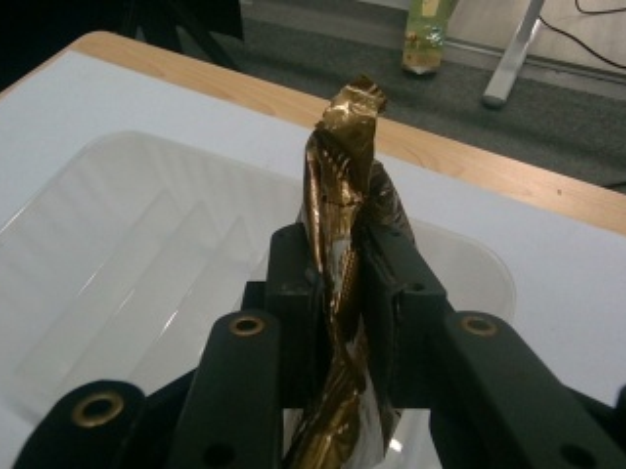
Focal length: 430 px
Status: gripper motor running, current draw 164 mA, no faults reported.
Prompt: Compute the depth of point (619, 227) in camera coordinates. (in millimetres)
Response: 329 mm.

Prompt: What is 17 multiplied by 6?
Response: It's 102

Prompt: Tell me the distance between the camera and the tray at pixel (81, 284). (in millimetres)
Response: 234 mm.

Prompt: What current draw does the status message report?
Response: 164 mA

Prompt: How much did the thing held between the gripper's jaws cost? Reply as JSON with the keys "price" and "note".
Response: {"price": null, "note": "The photo can't show what it cost."}

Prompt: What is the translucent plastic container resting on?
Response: The white tabletop

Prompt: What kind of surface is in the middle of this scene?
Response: It is a white tabletop with a light wood-coloured edge, above a grey floor.

